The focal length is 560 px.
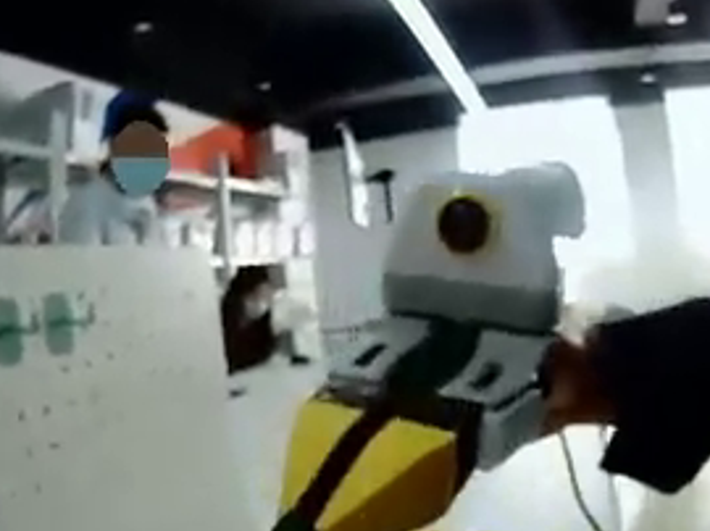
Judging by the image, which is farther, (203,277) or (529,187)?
(203,277)

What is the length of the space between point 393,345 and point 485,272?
0.153 ft

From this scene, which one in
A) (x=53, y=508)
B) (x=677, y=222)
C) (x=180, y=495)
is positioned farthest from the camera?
(x=677, y=222)

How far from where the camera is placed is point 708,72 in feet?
15.247

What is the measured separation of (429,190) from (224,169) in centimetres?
376.2

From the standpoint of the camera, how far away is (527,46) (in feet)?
14.677

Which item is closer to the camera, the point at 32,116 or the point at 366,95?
the point at 32,116

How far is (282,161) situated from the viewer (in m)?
4.957

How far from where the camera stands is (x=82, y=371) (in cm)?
39.5

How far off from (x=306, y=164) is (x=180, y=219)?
6.591ft

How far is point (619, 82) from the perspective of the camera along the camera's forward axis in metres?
4.993

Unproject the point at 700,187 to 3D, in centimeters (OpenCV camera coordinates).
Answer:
(341.6, -80.3, 477.6)

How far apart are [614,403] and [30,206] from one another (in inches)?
129.20

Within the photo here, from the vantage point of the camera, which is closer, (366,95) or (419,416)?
(419,416)

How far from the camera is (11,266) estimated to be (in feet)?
1.121

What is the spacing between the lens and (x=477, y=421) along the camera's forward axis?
165 mm

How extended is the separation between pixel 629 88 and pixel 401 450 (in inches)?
232.04

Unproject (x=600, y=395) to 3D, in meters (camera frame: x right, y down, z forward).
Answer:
(0.143, 0.077, 0.300)

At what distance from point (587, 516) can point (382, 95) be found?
5.035 meters

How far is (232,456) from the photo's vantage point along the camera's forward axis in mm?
570

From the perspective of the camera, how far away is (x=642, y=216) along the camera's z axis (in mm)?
4976

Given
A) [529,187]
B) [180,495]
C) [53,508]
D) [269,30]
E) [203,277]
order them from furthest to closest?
[269,30] > [203,277] > [180,495] > [53,508] > [529,187]

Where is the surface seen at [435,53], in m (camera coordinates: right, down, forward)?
(0.542, -1.532, 3.814)
